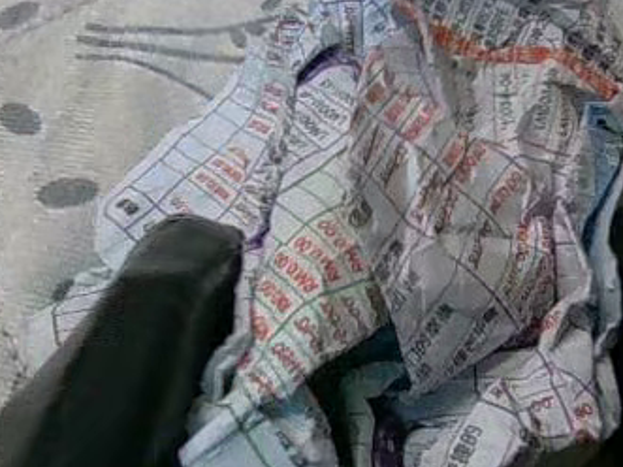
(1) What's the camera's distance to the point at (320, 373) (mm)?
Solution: Approximately 75 mm.
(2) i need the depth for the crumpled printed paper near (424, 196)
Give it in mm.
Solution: Its depth is about 77 mm.
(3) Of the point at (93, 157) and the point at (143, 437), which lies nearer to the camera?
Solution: Looks like the point at (143, 437).
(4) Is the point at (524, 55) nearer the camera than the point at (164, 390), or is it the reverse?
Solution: The point at (164, 390) is closer.
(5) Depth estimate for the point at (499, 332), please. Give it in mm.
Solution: It's 78 mm away.
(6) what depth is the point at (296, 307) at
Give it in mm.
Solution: Close to 73 mm.
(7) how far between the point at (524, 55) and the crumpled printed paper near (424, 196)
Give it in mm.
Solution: The distance is about 30 mm.
